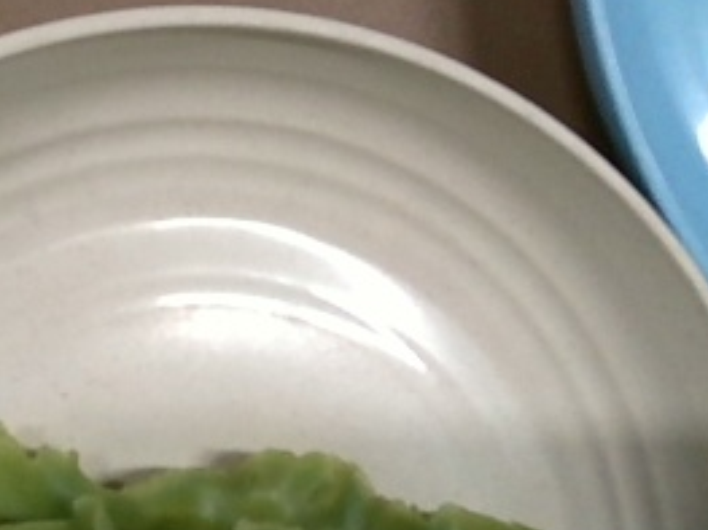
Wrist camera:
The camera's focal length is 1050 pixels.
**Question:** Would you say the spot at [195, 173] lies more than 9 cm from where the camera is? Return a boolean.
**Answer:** True

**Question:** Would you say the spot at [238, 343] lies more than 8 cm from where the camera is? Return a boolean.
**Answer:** True

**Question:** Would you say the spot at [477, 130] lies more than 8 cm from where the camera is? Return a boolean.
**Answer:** True

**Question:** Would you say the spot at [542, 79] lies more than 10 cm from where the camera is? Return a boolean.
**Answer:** True

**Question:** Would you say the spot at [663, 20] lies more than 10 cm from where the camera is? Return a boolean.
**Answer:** True

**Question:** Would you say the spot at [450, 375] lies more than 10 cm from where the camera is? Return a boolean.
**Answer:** True

